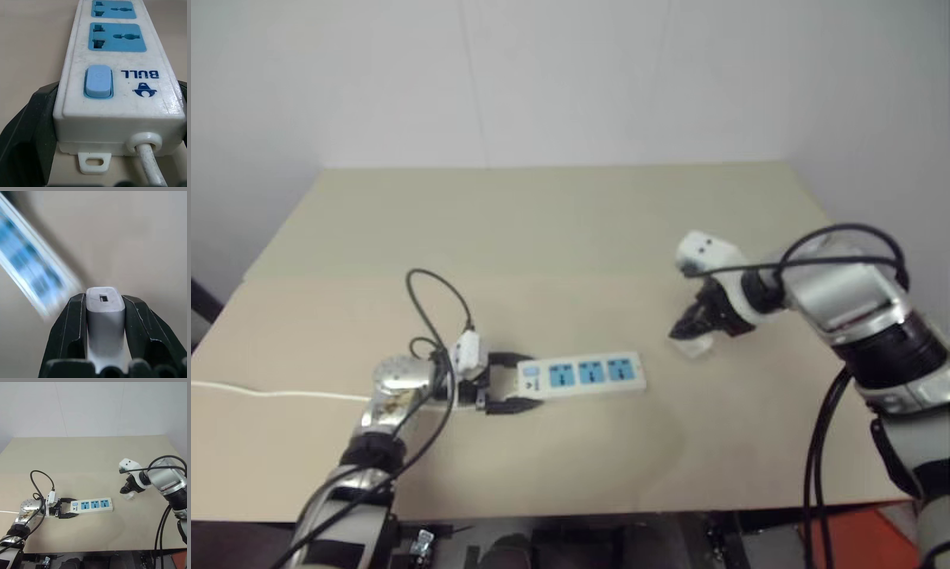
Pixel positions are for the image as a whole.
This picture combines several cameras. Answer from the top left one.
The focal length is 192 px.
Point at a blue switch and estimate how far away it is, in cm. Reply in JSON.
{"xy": [98, 81], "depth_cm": 8.3}
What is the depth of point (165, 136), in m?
0.083
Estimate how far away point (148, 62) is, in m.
0.099
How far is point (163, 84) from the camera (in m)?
0.088
